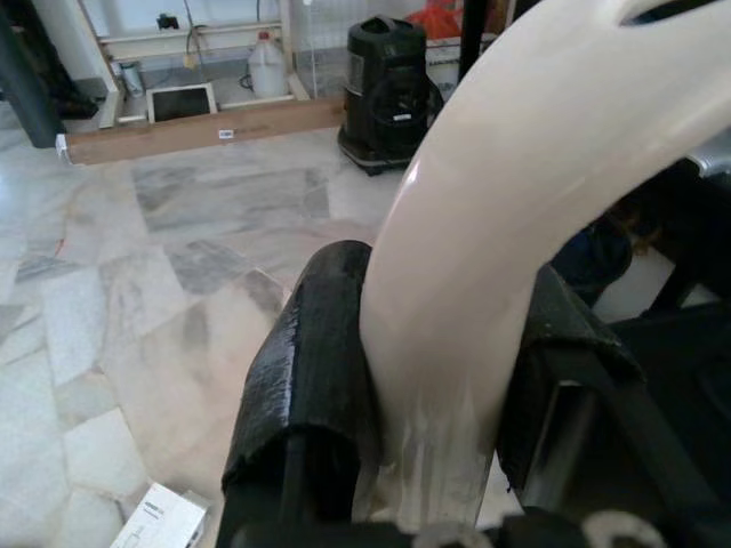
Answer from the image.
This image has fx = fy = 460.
I'm trying to figure out if the surface at 167,317 or the surface at 43,250 is closer to the camera. Which?
the surface at 167,317
How do the surface at 189,293 and the surface at 537,129 compare, which is closer to the camera?
the surface at 537,129
Determine whether the surface at 232,288 is located at a distance greater than 0.5 m from the camera.
yes
What depth does the camera see the surface at 203,255 at?
about 1.267 m
